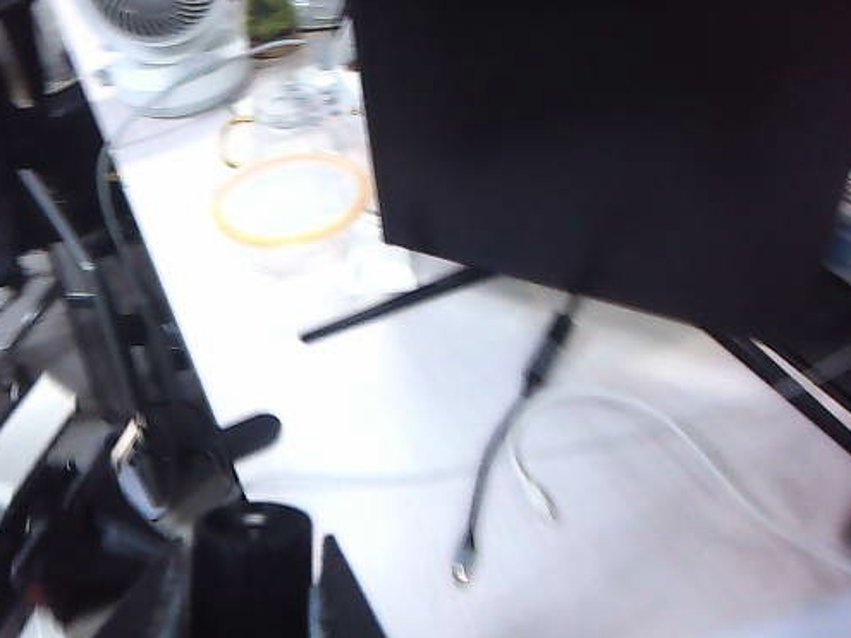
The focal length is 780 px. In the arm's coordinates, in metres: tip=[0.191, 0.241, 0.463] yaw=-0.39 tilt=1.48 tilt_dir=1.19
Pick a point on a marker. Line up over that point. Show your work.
Marker: at (250, 559)
Going straight down, the gripper lands at: (260, 546)
Offset right in the image ≈ 0.000 m
Offset up in the image ≈ -0.005 m
Image right, in the arm's axes = (cos(yaw), sin(yaw)) = (cos(-0.39), sin(-0.39)) = (0.925, -0.380)
Image up, in the arm's axes = (-sin(yaw), cos(yaw)) = (0.380, 0.925)
Move = offset right × image right + offset up × image up = 0.000 × (0.925, -0.380) + (-0.005) × (0.380, 0.925) = (-0.002, -0.005) m
Goal = tip + move = (0.191, 0.241) + (-0.002, -0.005) = (0.189, 0.236) m
Length of the move = √((-0.002)² + (-0.005)²) = 0.005 m
Lined up already (within 0.02 m)? 0.005 < 0.02, so yes
